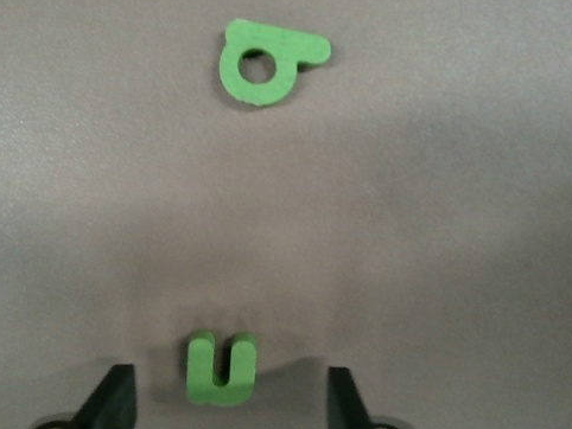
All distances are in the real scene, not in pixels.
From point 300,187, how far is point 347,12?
5.8 centimetres

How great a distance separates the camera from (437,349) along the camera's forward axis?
0.546 ft

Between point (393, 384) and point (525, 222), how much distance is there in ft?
0.241

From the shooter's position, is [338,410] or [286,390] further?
[286,390]

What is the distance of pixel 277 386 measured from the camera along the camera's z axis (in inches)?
6.46

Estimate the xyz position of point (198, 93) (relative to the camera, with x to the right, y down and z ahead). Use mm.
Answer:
(-28, -39, 149)

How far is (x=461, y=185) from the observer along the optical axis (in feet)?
0.522

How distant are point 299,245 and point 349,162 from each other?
3.2cm

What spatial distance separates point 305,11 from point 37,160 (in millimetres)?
100

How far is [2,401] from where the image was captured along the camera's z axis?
158 mm

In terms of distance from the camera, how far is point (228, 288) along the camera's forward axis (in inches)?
6.23

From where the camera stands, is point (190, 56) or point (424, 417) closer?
point (190, 56)

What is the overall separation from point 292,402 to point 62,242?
99 mm

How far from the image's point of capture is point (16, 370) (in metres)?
0.156

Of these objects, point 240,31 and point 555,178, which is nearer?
point 240,31

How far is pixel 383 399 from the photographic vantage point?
16.8 cm

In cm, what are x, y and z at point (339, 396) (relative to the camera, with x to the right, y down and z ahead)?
(1.6, 5.4, 13.5)

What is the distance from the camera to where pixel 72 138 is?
14.8cm

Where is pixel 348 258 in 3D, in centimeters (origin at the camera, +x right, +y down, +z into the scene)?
(2.1, 1.5, 16.0)

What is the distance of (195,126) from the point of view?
150 millimetres

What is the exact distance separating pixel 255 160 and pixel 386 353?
83 millimetres
